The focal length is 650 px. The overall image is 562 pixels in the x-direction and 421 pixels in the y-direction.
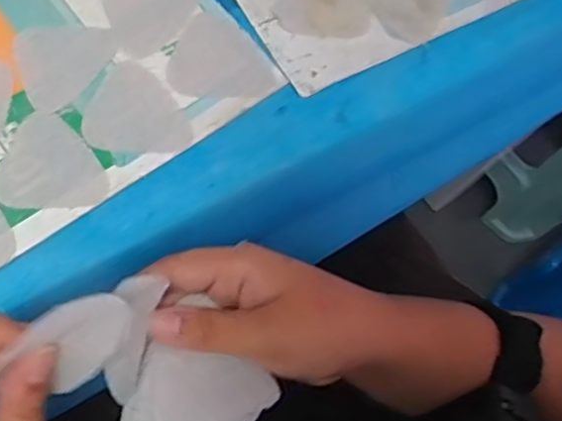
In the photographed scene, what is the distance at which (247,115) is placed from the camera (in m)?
0.381

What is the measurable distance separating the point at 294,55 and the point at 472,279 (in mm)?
848

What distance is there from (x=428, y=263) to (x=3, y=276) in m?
0.360

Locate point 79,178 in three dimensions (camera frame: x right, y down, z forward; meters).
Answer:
(-0.111, -0.017, 0.343)

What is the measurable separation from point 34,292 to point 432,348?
0.653 feet

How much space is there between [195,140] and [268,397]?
148 millimetres

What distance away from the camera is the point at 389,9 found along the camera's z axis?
1.369 feet

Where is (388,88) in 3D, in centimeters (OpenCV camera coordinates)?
(6.2, -7.3, 40.2)

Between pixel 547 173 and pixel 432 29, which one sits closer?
pixel 432 29

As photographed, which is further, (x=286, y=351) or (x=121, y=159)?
(x=121, y=159)

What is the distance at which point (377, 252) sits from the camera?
52.5 cm

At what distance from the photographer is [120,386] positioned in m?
0.299

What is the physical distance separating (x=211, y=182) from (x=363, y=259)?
18.3 centimetres

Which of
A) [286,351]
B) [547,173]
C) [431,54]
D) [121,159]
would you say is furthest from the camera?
[547,173]

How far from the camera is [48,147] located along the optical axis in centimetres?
34.8

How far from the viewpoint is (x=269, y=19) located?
0.406 m

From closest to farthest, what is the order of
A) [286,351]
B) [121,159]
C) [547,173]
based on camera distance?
[286,351], [121,159], [547,173]

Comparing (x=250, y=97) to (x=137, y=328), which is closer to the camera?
(x=137, y=328)

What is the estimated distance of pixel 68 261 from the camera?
0.327 m

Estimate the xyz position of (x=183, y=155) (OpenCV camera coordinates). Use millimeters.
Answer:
(-56, -32, 364)

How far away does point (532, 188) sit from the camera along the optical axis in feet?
3.636

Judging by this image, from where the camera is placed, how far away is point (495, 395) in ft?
1.152

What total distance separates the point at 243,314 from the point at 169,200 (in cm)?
8.9
